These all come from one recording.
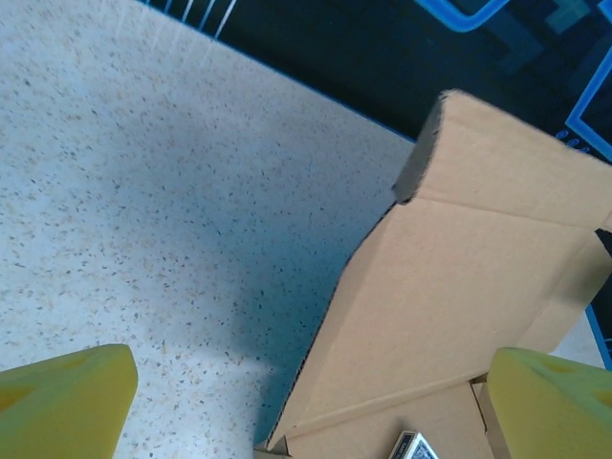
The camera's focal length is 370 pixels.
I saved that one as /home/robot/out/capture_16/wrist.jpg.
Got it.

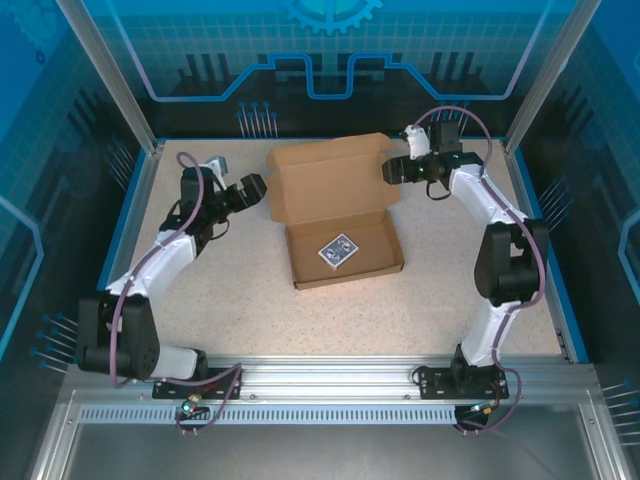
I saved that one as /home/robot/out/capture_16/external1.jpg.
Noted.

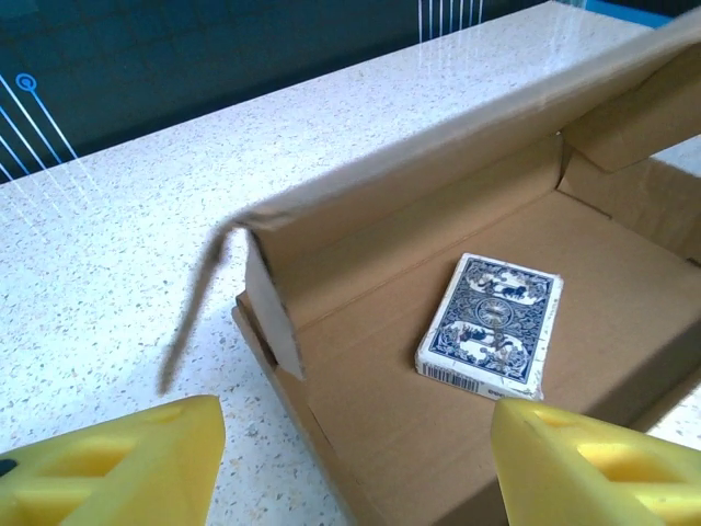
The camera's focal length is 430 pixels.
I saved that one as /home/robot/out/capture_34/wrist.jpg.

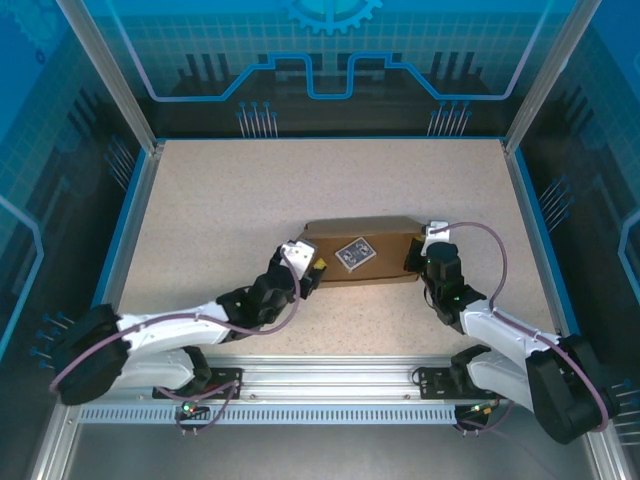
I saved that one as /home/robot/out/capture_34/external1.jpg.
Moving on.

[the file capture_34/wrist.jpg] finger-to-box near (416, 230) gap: 8.6 in.
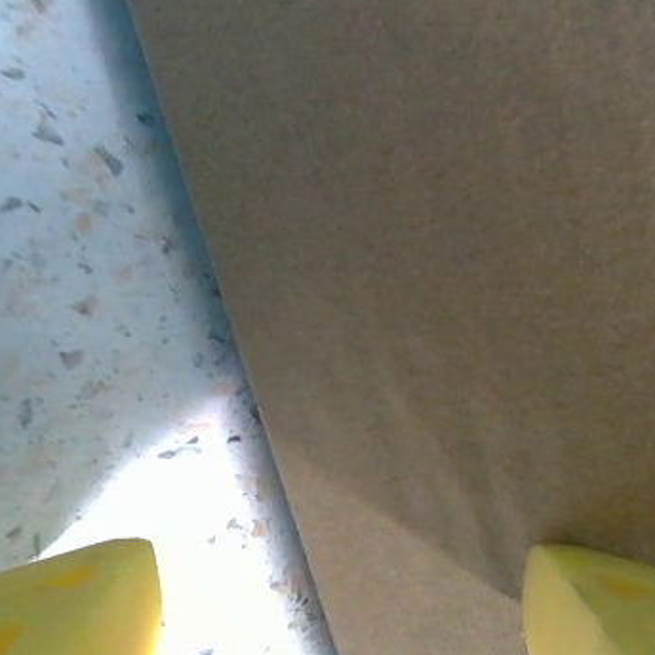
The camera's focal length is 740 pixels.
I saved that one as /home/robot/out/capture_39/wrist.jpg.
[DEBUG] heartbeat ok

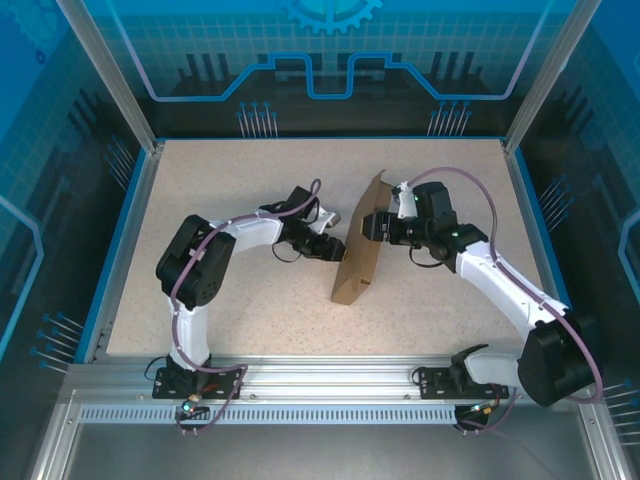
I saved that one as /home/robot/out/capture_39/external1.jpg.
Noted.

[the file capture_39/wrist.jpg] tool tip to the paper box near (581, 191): 2.2 in.
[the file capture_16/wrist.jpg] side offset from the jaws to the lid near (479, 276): 4.6 in right.
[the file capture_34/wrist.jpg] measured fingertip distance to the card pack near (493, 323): 7.1 in.
